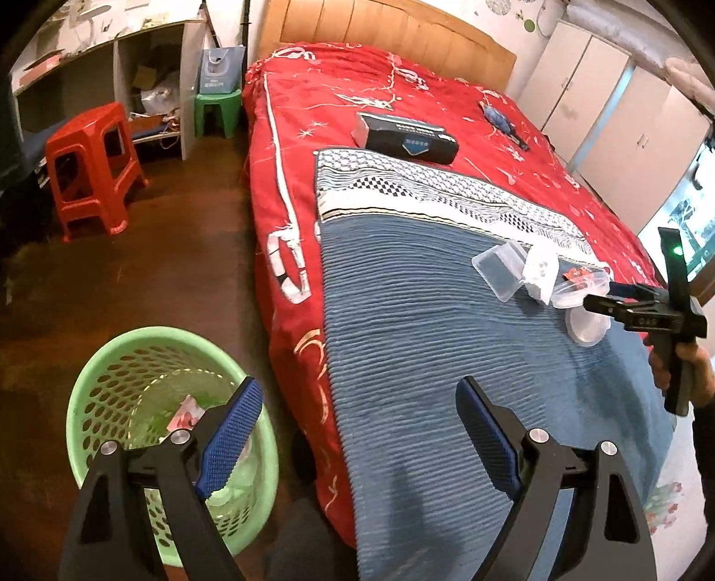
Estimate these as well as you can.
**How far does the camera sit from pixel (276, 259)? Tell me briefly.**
About 28.6 centimeters from the camera.

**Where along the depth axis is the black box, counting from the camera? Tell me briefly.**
Around 41.4 centimeters.

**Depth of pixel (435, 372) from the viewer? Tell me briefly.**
Close to 19.7 centimeters.

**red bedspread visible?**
Yes

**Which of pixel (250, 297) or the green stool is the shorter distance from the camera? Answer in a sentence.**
Pixel (250, 297) is nearer the lens.

